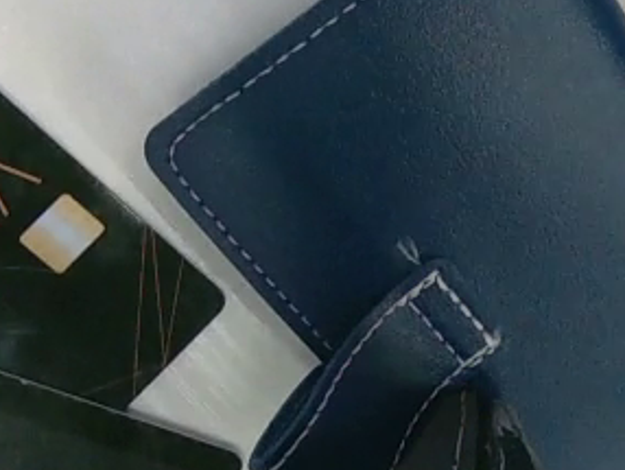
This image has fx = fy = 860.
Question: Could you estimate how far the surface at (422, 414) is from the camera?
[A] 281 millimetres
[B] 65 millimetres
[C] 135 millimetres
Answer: [C] 135 millimetres

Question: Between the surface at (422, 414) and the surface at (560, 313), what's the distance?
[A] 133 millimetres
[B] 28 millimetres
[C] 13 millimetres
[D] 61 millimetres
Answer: [B] 28 millimetres

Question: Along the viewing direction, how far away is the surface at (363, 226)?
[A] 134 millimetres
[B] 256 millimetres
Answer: [A] 134 millimetres

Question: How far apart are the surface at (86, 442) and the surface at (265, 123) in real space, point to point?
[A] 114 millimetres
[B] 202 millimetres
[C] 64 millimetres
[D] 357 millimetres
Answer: [C] 64 millimetres

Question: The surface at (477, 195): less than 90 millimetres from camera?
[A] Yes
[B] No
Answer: [B] No

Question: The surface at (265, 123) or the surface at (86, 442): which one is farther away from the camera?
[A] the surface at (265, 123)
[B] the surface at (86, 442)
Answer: [B] the surface at (86, 442)

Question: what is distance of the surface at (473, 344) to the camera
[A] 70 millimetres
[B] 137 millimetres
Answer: [B] 137 millimetres

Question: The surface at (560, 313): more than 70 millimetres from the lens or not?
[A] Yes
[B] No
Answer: [A] Yes

